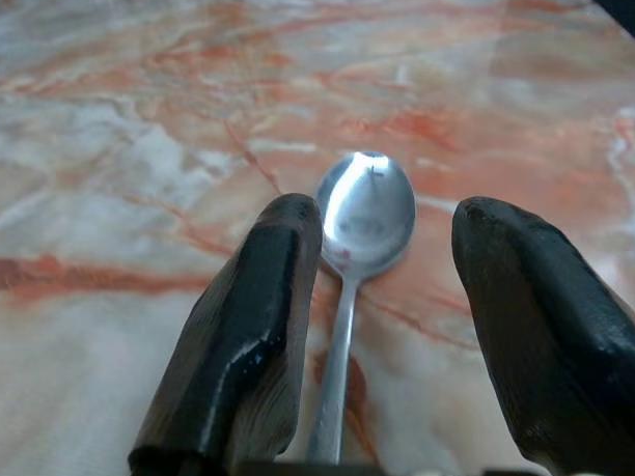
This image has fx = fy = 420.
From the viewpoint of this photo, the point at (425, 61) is 0.274 m away.
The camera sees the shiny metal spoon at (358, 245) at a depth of 0.149 m.
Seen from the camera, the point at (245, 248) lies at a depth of 0.071 m.
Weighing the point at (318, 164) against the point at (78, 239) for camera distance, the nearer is the point at (78, 239).
